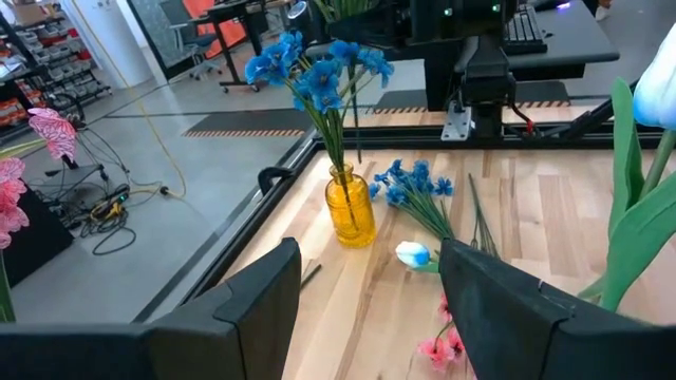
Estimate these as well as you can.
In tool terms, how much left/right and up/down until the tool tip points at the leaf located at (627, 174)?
Right 12.3 cm; up 1.0 cm

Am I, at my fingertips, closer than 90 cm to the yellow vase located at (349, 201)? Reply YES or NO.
YES

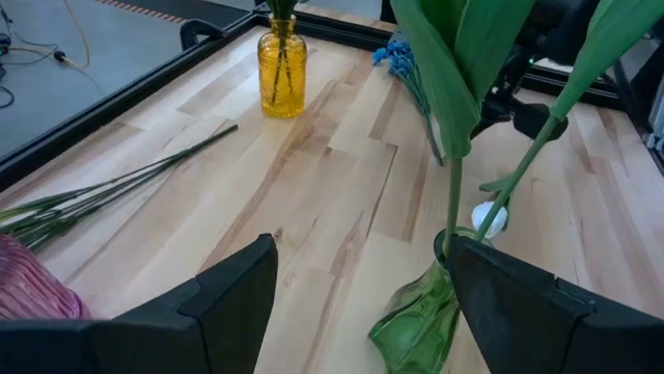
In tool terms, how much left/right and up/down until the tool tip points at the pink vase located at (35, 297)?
Left 20.0 cm; down 8.1 cm

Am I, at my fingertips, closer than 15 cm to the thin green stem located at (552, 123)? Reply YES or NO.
YES

